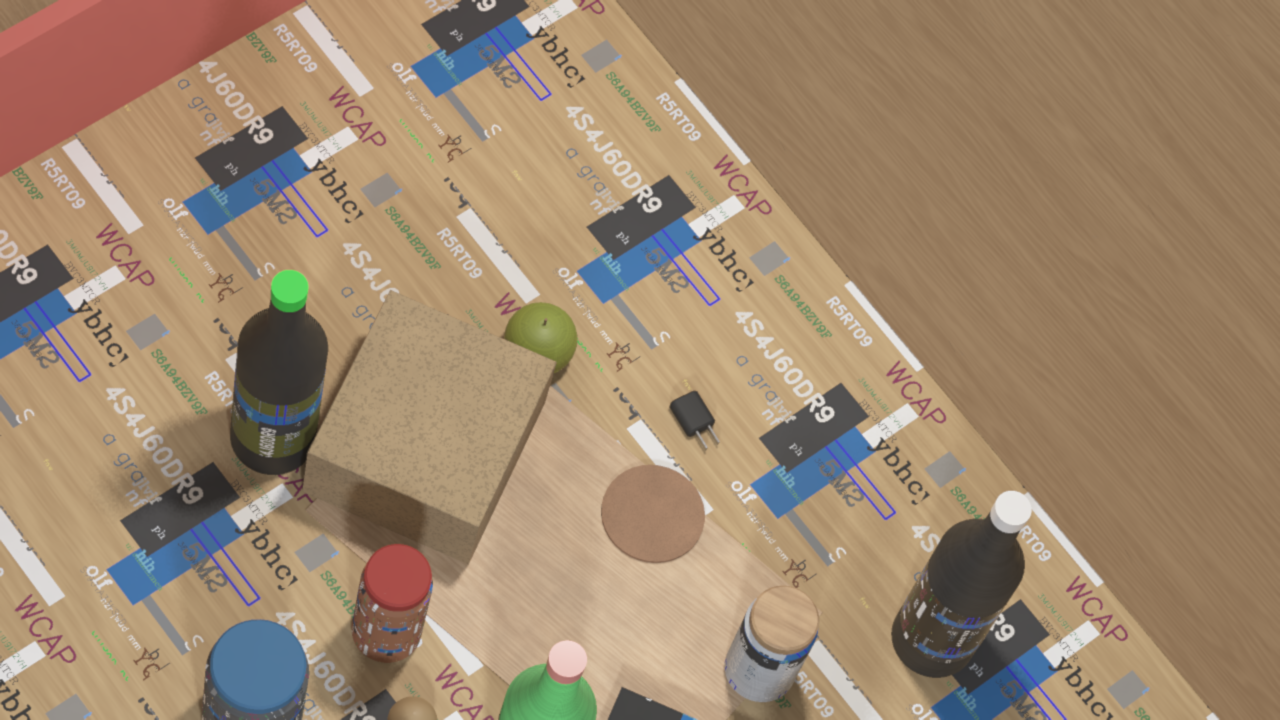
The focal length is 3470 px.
measured depth of the jar at (256, 674) (feet): 9
depth of the charger at (693, 416) (feet): 10
the coaster at (653, 513) distance to camera (feet): 10
camera depth of the box at (428, 426) (feet): 10
the point at (762, 654) depth estimate (feet): 10
closer to camera (the point at (446, 496) vs the point at (1213, 666)): point at (446, 496)
measured depth of the point at (708, 443) (feet): 10
